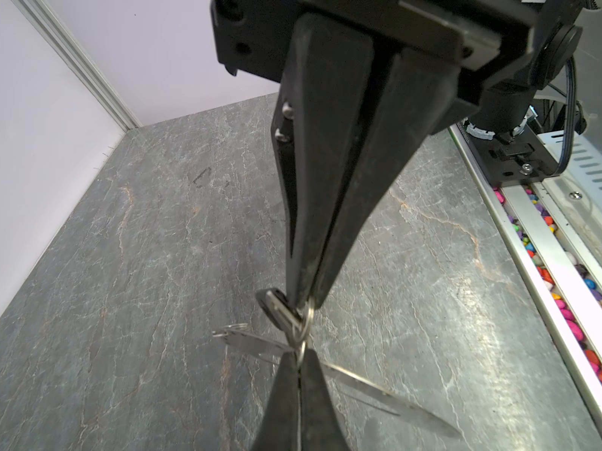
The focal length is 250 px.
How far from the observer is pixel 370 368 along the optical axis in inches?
9.24

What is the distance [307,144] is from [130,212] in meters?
0.49

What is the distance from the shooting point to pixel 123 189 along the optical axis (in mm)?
501

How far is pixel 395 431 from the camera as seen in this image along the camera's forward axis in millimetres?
207

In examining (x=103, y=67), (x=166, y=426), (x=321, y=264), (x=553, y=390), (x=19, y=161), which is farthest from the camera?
(x=103, y=67)

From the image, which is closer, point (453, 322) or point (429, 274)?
point (453, 322)

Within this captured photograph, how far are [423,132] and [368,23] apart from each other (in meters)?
0.03

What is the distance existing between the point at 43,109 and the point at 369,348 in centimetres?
73.3

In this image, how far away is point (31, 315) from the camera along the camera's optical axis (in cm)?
37.0

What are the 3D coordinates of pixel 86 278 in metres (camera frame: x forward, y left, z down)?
(0.387, 0.335, 0.077)

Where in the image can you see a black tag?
[274, 308]

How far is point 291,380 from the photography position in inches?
3.05

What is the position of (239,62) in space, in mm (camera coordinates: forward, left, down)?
(104, 26, -63)

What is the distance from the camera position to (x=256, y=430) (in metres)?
0.23

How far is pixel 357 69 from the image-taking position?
0.220 feet

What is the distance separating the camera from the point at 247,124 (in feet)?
1.72

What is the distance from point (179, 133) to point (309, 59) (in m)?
0.61

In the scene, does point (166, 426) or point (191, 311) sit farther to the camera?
point (191, 311)
